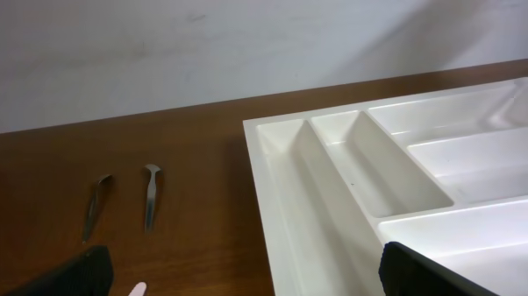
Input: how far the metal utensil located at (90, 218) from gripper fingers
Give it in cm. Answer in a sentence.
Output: The gap from the gripper tips to the metal utensil located at (90, 218) is around 32.7 cm.
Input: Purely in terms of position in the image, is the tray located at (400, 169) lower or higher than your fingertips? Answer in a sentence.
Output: The tray located at (400, 169) is higher in the image.
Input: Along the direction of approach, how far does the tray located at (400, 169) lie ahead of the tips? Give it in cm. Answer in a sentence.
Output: Only counting the approach direction, the tray located at (400, 169) is forward of the fingertip plane by 22.5 cm.
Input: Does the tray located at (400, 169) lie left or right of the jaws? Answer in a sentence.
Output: The side of the gripper that the tray located at (400, 169) is on is the right.
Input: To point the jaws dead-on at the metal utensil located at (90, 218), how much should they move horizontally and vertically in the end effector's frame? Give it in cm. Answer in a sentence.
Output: The in-plane displacement from the gripper axis to the metal utensil located at (90, 218) amounts to 19.7 cm to the left and 15.1 cm down.
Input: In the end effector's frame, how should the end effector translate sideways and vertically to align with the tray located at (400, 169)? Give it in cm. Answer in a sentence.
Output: To center the tray located at (400, 169) on the tool axis, the gripper moves 18.0 cm to the right and 8.7 cm down.
